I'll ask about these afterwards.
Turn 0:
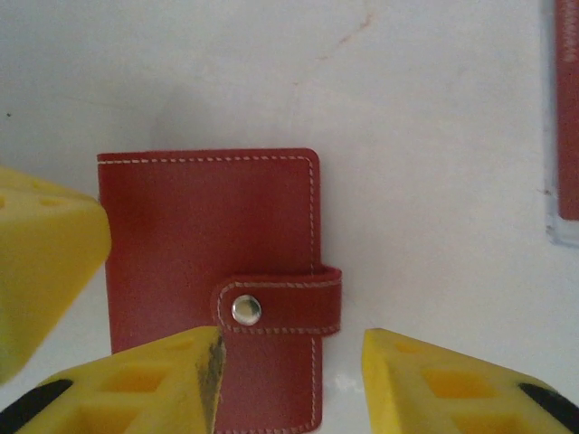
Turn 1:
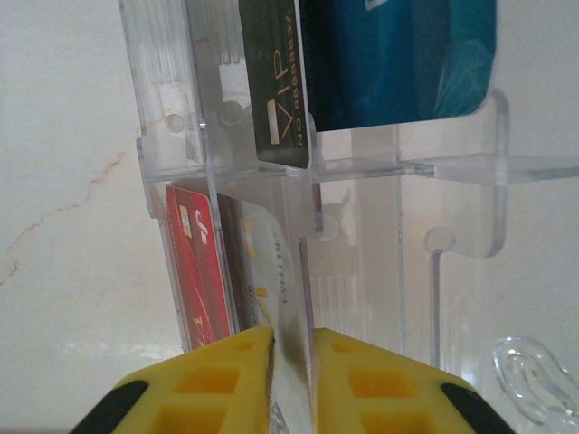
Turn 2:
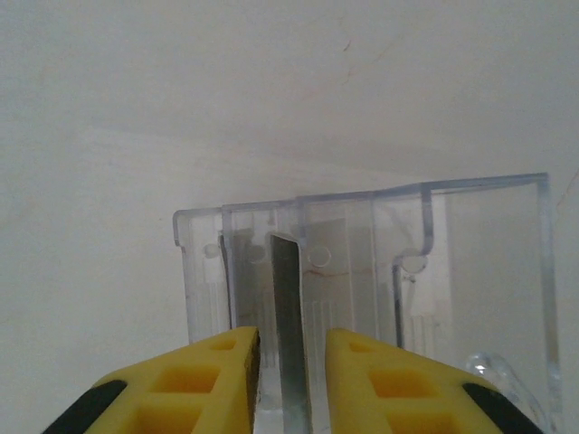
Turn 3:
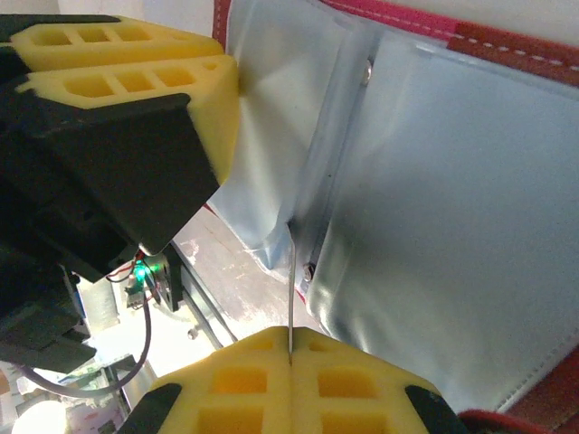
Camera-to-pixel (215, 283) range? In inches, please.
9.3
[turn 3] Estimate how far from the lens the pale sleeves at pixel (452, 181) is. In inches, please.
3.2
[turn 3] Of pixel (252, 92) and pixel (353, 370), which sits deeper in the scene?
pixel (252, 92)
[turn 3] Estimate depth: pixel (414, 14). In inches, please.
3.1
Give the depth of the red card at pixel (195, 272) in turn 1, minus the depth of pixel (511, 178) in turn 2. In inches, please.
-1.4
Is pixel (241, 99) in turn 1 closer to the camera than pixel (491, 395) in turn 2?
no
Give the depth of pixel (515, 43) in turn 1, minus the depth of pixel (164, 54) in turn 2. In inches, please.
-1.1
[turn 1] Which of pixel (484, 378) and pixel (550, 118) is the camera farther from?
pixel (484, 378)
